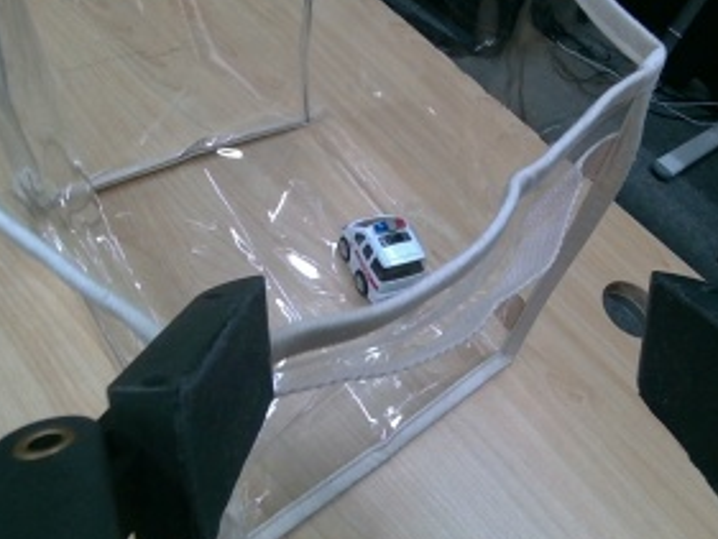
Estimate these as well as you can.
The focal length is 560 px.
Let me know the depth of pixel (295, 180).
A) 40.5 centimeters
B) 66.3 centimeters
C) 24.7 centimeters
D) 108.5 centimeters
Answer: A)
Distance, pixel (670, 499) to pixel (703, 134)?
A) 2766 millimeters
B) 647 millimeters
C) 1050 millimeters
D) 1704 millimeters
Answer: D)
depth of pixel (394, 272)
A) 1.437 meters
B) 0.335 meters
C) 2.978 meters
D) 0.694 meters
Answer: B)
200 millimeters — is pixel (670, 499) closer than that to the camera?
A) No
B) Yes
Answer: A)
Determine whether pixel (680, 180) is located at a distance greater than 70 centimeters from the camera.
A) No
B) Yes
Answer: B)
